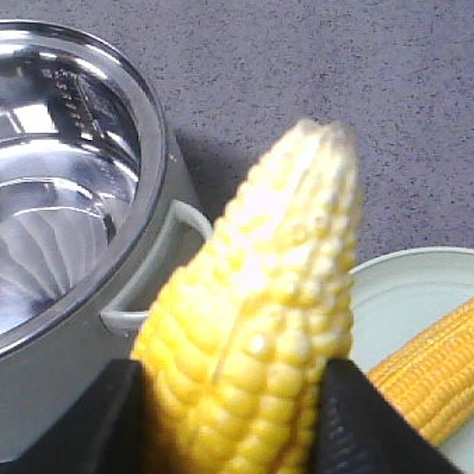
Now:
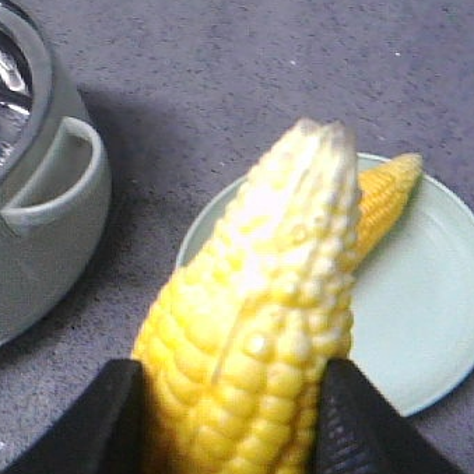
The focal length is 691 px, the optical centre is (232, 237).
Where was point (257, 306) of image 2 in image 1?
moved
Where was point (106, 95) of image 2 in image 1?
[203, 144]
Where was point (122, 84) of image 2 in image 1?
[220, 133]
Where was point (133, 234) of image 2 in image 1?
hidden
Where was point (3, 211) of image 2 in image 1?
[104, 313]
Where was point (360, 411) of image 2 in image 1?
on the gripper
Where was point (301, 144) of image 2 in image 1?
moved
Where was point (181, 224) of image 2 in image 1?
hidden
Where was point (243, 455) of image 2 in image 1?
moved
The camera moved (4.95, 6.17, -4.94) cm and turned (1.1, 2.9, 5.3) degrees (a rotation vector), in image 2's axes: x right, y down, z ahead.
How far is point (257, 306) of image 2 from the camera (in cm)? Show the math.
Match in image 1: it moved, so can't triangulate
Estimated depth ≈ 11.7 cm
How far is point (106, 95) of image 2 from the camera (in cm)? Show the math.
Match in image 1: (203, 144)
Lens distortion: small
Without the rotation = (203, 144) rotated by (-1.1, -2.9, -5.3) degrees = (160, 162)
Parallax in y = 162 − 95 = 67 px
Pixels from centre = 162 − 237 = -75 px
Depth = (focal length × move down − pixels from centre × move ahead) / parallax = (691 × 6.17 − (-75) × (-4.94)) / 67 = (4263.47 − 370.5) / 67 = 3892.97 / 67 = 58.1 cm
